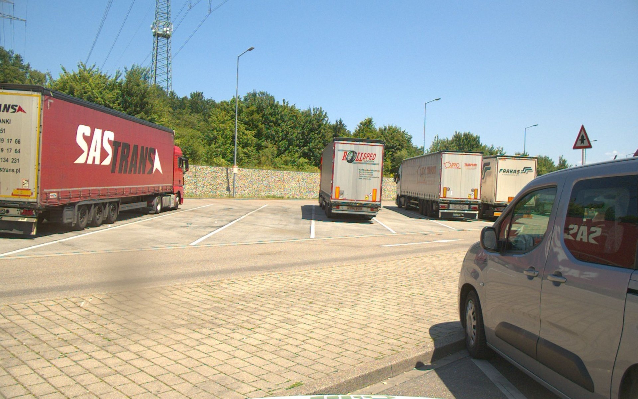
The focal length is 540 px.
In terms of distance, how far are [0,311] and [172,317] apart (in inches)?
74.1

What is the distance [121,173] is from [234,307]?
15.5 meters

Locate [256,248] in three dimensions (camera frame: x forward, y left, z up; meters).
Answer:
(14.96, 1.89, -1.38)

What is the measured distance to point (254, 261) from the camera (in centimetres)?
1160

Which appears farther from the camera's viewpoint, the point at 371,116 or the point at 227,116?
the point at 371,116

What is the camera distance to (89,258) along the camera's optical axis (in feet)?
39.2

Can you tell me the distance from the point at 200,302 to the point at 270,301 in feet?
2.91

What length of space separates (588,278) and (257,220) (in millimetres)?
22068

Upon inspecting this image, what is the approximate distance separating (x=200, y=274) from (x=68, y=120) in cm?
920

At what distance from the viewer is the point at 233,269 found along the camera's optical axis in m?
10.6

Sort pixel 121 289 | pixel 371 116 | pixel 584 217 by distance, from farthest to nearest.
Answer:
pixel 371 116 → pixel 121 289 → pixel 584 217

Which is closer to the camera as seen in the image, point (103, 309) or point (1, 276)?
point (103, 309)

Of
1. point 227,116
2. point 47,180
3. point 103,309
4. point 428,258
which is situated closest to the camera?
point 103,309

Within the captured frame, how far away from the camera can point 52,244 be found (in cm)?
1433

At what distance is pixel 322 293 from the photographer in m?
7.55

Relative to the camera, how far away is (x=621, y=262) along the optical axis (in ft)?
10.1

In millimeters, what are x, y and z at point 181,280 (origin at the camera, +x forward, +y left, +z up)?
(8966, 2377, -1342)

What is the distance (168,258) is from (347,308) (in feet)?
21.9

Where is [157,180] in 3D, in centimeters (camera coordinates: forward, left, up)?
(2540, 791, 74)

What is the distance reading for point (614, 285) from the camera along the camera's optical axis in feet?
9.89

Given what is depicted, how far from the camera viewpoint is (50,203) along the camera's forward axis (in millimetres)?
15253

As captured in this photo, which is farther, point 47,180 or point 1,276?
point 47,180

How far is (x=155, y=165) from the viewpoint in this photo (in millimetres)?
24896
